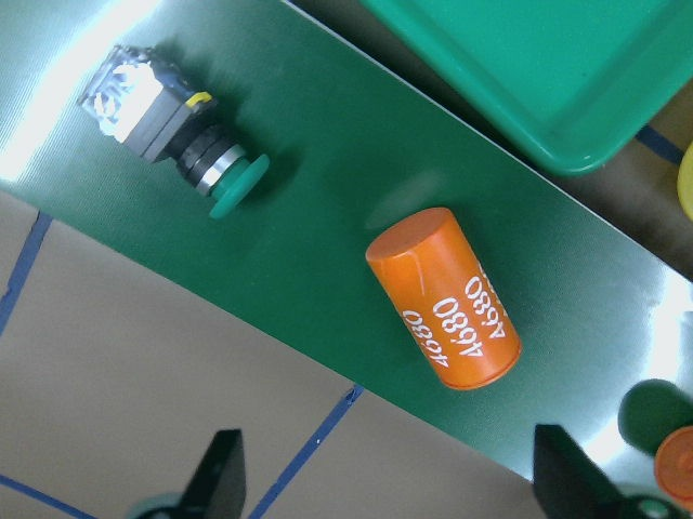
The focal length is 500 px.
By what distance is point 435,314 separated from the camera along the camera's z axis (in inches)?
8.95

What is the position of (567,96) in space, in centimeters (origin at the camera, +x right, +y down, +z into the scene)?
(12.7, -9.4, 29.5)

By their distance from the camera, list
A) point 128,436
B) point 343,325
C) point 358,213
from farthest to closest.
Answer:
point 128,436, point 343,325, point 358,213

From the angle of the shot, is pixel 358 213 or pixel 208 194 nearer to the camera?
pixel 208 194

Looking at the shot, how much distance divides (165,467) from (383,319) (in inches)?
9.99

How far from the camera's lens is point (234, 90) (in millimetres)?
228

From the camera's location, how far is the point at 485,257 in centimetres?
25.6

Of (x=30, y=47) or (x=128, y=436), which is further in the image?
(x=128, y=436)

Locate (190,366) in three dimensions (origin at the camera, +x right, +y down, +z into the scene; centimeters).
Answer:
(-12.0, 8.1, 36.7)

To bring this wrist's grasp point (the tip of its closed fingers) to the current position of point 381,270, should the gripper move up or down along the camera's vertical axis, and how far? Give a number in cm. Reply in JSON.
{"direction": "up", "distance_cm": 5.3}

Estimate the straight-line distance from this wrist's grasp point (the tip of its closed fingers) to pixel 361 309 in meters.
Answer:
0.112

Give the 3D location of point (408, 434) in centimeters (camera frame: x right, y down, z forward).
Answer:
(4.3, 13.8, 38.7)

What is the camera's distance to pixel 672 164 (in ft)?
1.019

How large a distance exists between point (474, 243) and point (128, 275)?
0.763 feet

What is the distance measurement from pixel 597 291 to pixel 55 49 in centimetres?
28.6

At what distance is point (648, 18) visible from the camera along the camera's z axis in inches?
11.01

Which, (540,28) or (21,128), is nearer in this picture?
(21,128)

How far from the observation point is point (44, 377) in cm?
37.2

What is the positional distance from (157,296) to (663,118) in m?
0.344

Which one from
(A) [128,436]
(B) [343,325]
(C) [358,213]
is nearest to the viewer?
(C) [358,213]

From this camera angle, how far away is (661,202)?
319 mm

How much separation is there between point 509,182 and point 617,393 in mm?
142

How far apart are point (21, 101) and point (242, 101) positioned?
0.336 feet

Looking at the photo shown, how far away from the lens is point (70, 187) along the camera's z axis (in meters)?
0.245

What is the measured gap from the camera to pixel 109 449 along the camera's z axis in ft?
1.298

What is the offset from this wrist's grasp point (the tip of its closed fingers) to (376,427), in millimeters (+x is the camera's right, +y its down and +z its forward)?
(7, 72, 225)

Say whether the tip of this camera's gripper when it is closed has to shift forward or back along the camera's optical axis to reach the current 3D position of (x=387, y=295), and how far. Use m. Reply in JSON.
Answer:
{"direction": "forward", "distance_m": 0.104}
